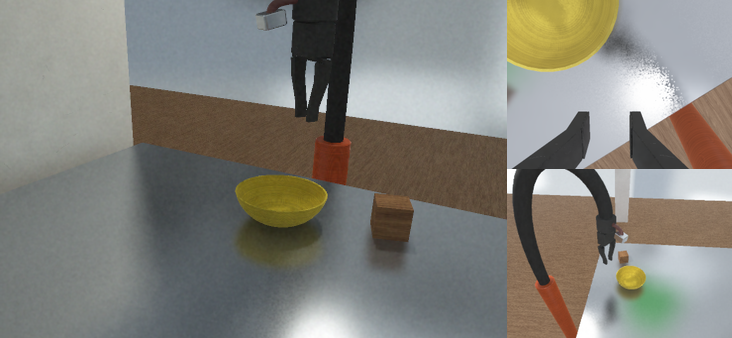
Find the depth of the spot at pixel (x=677, y=125).
68.8 centimetres
Along the camera's viewing axis, how much farther is the spot at pixel (x=708, y=106) than the spot at pixel (x=649, y=81)?
93.4 centimetres
What's the depth to the spot at pixel (x=580, y=39)?
28.0 centimetres
Would you say the spot at pixel (x=524, y=70) lies more than 20 centimetres from where the camera is? Write 1 for yes and 0 for no.
1
How long would a straight line from the spot at pixel (x=580, y=39) to the spot at pixel (x=524, y=70) be?
8.5 centimetres
Please report the distance between the lens and the spot at pixel (x=646, y=10).
28.5 centimetres
Distance of the spot at pixel (x=578, y=104) from the lens?
31.9 centimetres
